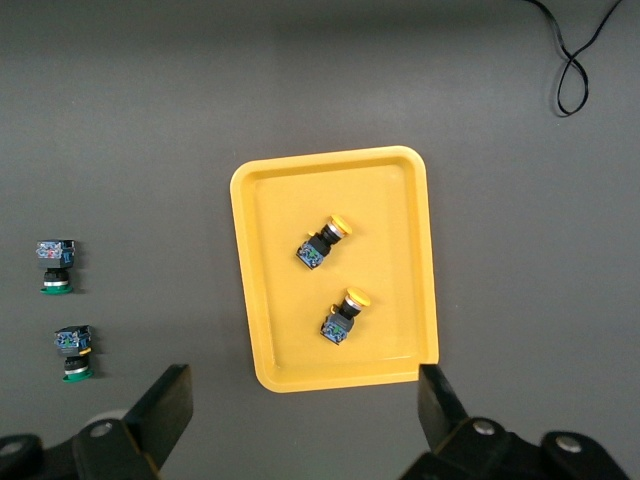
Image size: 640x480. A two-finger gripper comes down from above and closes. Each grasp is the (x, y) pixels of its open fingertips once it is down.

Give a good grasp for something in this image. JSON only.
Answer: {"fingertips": [[326, 301], [359, 322]]}

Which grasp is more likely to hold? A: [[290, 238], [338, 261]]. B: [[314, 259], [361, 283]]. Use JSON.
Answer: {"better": "A", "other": "finger_hits_object"}

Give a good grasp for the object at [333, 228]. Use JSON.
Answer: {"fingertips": [[307, 223], [337, 253]]}

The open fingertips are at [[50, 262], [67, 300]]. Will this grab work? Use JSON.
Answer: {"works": false, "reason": "finger_hits_object"}

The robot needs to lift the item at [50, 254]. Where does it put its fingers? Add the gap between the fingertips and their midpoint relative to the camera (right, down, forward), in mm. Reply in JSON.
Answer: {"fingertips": [[37, 268], [82, 272]], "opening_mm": 70, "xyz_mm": [-393, 43, 574]}

